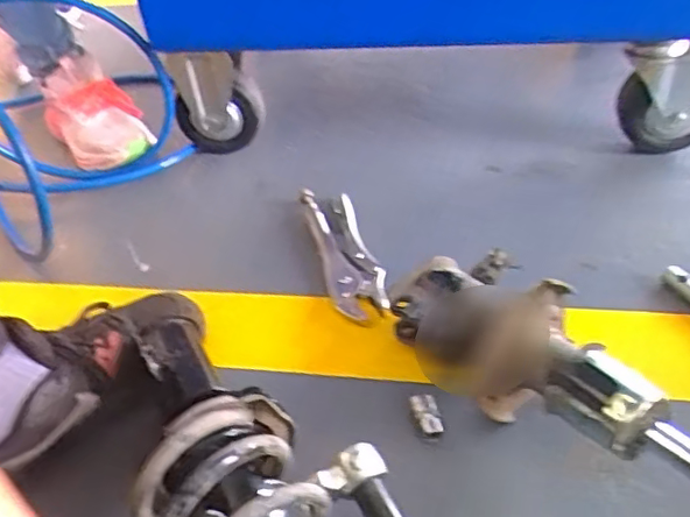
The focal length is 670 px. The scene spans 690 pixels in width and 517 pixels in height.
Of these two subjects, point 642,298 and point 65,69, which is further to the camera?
point 65,69

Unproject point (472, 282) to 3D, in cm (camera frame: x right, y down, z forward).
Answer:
(12.4, 2.3, 64.9)

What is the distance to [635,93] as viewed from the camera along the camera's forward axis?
2.728 ft

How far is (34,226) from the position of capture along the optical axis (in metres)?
0.936

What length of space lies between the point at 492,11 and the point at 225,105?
40.0cm

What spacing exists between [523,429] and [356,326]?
0.200 meters

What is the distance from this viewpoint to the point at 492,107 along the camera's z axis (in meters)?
0.978

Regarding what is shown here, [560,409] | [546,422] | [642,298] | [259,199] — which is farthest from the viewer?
[259,199]

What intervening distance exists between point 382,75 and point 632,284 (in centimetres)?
54.4

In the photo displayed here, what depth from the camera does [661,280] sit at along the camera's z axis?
0.699 metres

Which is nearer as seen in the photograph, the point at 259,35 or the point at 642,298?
the point at 642,298

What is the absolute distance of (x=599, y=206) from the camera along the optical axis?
2.601 feet

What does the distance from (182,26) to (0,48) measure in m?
0.491

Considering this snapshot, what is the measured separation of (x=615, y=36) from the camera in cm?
71.5

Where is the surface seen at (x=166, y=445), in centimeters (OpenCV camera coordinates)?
(-12.7, 13.3, 47.5)

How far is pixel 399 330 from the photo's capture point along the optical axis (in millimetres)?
664

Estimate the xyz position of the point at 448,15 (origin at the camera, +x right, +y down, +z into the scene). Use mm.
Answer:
(106, -249, 683)

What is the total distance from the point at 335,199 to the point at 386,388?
0.953 feet

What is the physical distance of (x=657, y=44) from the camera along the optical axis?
0.741 metres

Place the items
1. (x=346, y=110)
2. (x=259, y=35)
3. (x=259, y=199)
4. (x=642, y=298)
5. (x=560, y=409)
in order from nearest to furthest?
(x=560, y=409)
(x=642, y=298)
(x=259, y=35)
(x=259, y=199)
(x=346, y=110)

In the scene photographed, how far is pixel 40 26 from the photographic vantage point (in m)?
0.878

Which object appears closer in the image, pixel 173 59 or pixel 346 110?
pixel 173 59

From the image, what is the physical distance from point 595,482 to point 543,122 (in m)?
0.551
